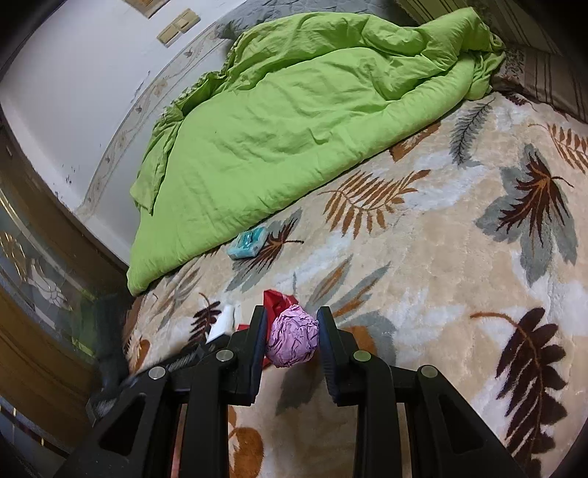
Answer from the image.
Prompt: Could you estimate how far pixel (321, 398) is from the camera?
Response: ~15.0cm

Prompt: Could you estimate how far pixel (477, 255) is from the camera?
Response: ~13.8cm

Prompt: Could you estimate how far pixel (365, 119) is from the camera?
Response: ~33.8cm

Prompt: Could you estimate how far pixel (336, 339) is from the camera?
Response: ~9.0cm

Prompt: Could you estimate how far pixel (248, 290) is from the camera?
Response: ~30.9cm

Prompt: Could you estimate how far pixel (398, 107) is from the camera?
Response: ~30.0cm

